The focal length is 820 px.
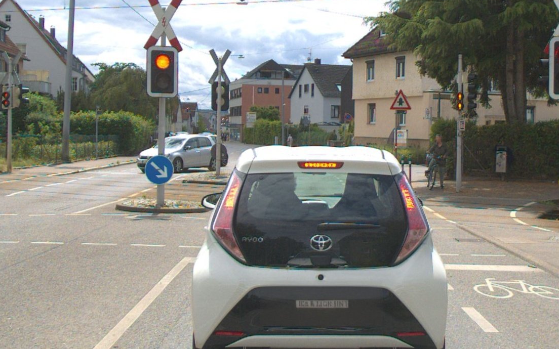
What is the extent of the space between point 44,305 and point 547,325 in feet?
14.6

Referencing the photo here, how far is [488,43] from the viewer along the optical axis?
91.0 ft

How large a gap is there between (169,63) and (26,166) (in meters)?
19.0

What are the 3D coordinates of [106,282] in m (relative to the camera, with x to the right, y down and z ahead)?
(-1.82, 1.09, 8.77)

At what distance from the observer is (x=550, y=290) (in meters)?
8.71

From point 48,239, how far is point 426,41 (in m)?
17.9

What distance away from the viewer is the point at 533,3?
80.4 ft

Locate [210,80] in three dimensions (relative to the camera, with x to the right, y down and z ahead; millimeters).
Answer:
(-2486, -3240, 29663)

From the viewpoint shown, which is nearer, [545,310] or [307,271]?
[307,271]

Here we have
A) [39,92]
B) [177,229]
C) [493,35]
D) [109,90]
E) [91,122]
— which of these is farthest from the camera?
[109,90]

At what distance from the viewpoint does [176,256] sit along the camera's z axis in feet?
35.7

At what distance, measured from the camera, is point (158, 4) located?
673 inches

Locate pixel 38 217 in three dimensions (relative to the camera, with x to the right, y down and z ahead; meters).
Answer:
(-4.53, 0.76, 15.73)

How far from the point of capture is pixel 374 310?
4896 mm

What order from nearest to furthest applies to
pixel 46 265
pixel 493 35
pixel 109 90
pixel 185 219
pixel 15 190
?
pixel 46 265, pixel 185 219, pixel 15 190, pixel 493 35, pixel 109 90

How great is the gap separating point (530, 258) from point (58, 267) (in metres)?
6.19

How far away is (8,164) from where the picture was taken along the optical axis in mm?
33456

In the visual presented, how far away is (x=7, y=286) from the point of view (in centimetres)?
853

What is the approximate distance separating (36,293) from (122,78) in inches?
2703

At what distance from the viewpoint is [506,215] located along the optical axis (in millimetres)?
18900

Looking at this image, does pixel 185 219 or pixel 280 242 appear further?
pixel 185 219

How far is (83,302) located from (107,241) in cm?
484

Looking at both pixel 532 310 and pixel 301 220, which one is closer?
pixel 301 220
